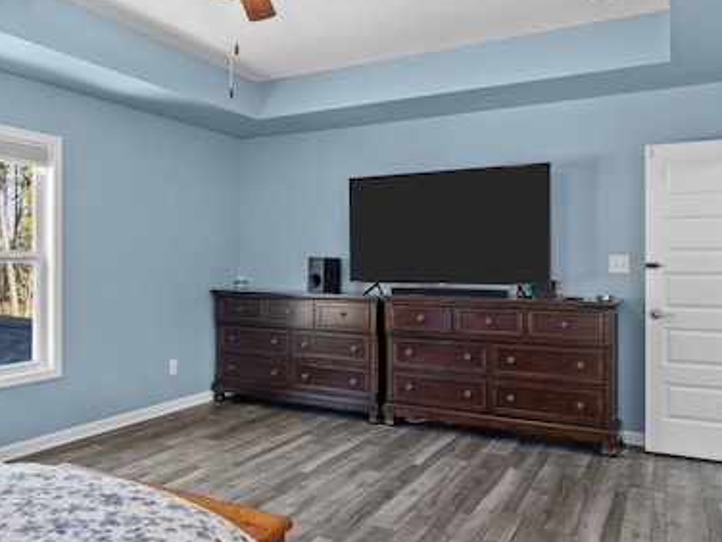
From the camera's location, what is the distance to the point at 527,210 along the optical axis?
4480mm

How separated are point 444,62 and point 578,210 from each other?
4.50 ft

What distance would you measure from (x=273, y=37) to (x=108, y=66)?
103 centimetres

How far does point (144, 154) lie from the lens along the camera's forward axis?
183 inches

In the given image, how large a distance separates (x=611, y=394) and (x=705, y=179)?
1.40 meters

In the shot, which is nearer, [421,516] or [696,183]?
[421,516]

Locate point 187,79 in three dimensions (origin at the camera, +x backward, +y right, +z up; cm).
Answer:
(-421, -118, 129)

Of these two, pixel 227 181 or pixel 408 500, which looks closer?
pixel 408 500

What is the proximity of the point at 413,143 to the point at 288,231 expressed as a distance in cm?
132

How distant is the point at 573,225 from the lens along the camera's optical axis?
4.59 meters

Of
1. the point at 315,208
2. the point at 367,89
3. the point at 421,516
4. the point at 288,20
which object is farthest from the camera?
the point at 315,208

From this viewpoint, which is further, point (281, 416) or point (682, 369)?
point (281, 416)

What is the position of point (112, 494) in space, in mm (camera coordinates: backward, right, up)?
(-1434, -567, -507)

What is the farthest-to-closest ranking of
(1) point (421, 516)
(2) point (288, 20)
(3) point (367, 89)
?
(3) point (367, 89) → (2) point (288, 20) → (1) point (421, 516)

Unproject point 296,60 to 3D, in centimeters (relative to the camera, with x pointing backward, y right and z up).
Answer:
(-445, -46, 148)

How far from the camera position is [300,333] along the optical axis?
16.3 feet

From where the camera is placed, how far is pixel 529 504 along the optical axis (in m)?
3.25

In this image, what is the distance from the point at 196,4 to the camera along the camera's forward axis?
3.45 metres

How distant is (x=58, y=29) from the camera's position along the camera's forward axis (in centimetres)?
327

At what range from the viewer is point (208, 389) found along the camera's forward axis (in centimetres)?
533

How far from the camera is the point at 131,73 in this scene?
12.3 ft

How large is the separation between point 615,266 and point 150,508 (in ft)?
12.4

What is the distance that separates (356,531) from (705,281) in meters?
2.60
